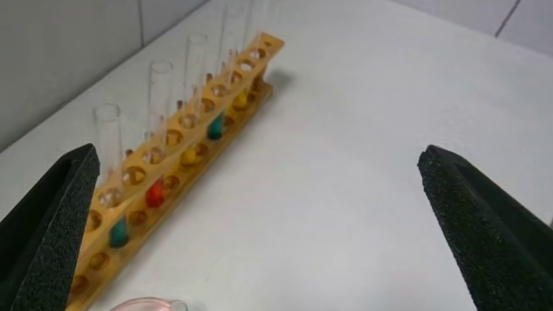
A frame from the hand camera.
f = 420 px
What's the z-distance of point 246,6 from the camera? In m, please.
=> 0.745 m.
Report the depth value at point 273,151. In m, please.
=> 0.530 m.
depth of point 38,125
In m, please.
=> 0.503 m.
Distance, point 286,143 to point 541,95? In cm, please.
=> 42.4 cm.
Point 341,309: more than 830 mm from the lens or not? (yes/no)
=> No.
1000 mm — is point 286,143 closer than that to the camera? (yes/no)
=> Yes.
